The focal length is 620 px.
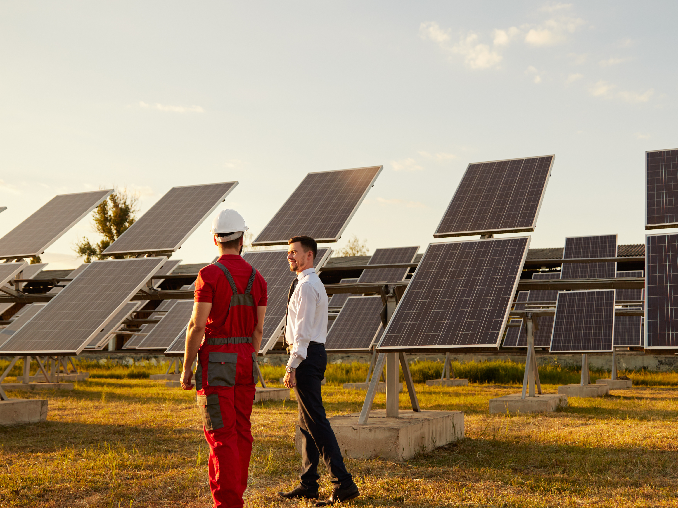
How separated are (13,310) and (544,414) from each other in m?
31.6

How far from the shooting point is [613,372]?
18952 millimetres

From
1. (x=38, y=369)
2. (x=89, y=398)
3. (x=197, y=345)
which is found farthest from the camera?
(x=38, y=369)

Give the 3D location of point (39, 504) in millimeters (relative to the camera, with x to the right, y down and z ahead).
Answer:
(-2530, 2145, 5738)

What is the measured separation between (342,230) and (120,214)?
134 ft

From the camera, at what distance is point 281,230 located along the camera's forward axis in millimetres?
10703

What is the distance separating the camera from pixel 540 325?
22.4m

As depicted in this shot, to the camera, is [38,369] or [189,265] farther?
[189,265]

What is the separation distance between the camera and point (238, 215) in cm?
548

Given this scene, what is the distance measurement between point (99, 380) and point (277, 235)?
15633 mm

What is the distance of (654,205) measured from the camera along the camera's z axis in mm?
8857

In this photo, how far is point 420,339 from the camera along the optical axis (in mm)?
7367

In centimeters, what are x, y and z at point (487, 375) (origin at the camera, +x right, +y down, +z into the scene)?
(602, 491, 2454)

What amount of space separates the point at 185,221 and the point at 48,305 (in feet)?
9.36

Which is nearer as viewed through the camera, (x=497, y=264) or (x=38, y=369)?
(x=497, y=264)

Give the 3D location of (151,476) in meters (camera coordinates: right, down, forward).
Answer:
(-1.90, 2.30, 6.75)

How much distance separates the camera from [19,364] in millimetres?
29760

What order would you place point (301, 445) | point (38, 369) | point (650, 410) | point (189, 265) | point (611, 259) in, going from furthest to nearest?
point (189, 265) > point (38, 369) > point (650, 410) > point (611, 259) > point (301, 445)

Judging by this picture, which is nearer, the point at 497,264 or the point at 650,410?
the point at 497,264

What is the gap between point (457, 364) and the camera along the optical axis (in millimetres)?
26862

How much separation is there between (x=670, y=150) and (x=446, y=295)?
5553mm

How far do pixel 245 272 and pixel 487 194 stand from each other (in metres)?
5.63

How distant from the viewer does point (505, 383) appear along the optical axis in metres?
23.9
